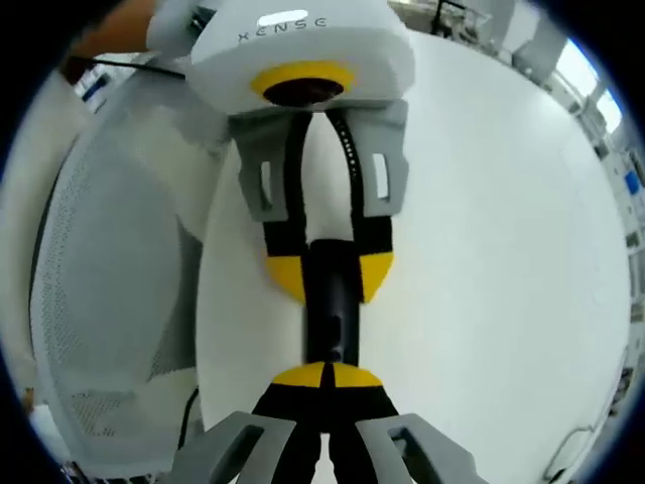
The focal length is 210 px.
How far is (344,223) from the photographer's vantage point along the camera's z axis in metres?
0.174

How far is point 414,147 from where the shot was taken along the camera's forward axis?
0.188 m

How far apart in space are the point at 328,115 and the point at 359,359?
16.4 cm

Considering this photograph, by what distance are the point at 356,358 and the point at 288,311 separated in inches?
2.47

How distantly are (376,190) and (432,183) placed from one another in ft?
0.365

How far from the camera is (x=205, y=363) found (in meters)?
0.154

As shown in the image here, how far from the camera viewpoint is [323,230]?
0.174 meters

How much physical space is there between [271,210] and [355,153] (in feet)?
0.181

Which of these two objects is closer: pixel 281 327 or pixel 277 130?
pixel 277 130

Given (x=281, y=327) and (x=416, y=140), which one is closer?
(x=281, y=327)

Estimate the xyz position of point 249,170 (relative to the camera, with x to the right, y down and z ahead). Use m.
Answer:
(-0.040, -0.047, 0.104)

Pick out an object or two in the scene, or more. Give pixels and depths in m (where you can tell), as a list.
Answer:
- mesh chair (101, 292)
- remote control (333, 303): 0.147 m
- tabletop (484, 252): 0.158 m

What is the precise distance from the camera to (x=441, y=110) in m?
0.201

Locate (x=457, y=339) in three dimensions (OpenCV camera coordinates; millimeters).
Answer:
(112, 68, 145)

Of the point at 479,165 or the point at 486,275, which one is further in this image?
the point at 479,165

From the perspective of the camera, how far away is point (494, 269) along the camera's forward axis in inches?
6.05

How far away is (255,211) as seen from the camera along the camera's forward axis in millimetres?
116

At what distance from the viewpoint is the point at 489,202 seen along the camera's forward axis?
16.8 cm
